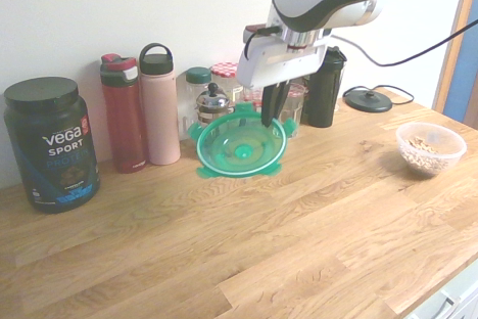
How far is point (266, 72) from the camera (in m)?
0.651
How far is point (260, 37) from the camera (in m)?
0.622
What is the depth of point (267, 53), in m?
0.629
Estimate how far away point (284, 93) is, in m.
0.736
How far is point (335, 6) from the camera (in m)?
0.476
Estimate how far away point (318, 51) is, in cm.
74.1
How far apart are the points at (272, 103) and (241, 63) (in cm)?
12.1
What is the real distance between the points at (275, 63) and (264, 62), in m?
0.029
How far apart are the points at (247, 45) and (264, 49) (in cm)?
2.6
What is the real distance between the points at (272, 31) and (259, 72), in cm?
6.7
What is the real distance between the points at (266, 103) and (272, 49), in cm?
13.7
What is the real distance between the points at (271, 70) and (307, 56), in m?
0.095
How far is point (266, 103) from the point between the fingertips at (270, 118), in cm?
3.5
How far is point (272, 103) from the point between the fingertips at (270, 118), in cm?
4.3
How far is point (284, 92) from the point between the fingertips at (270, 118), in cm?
6.1
